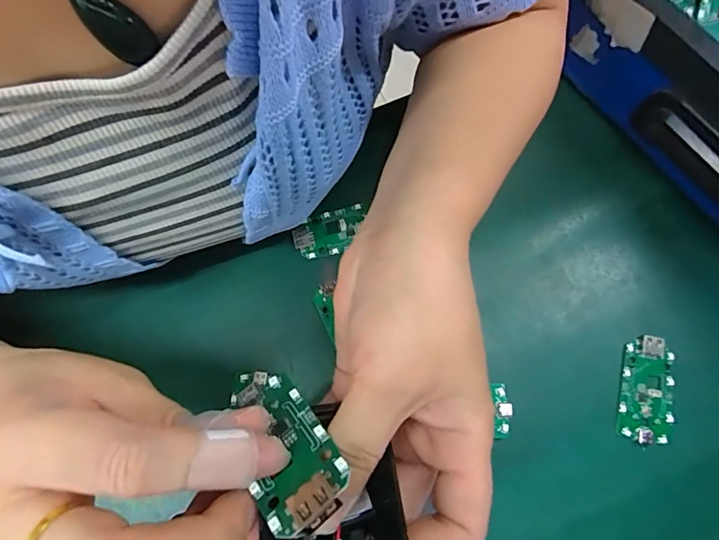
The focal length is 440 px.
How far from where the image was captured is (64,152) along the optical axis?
7.17 inches

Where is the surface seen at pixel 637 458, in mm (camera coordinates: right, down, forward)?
(167, 114, 258)

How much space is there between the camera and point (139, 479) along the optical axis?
108mm

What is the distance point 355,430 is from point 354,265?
0.06 metres

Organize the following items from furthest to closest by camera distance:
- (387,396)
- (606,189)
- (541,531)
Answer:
1. (606,189)
2. (541,531)
3. (387,396)

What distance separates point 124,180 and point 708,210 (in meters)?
0.34

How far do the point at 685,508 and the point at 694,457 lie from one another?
30mm

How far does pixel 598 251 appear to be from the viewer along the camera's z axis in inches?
11.45

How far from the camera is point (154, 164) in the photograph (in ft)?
0.65

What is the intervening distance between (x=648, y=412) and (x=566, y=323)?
6.9cm

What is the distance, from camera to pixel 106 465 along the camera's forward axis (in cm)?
10.8

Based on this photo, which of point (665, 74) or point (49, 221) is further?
point (665, 74)

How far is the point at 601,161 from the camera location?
0.30 meters

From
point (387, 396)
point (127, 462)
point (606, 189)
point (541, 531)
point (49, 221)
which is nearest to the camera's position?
point (127, 462)

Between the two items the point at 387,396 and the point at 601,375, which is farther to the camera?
the point at 601,375

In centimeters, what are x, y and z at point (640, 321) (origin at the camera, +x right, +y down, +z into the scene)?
(18.0, 3.3, 27.9)

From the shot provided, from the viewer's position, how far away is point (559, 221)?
294mm

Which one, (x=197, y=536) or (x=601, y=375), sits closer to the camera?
(x=197, y=536)

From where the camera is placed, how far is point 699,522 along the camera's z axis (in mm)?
247

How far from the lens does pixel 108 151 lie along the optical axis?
0.19 metres

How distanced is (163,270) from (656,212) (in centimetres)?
33.0

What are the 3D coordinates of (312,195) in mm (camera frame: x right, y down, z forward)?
(-27, -43, 258)

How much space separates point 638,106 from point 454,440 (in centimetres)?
25.9
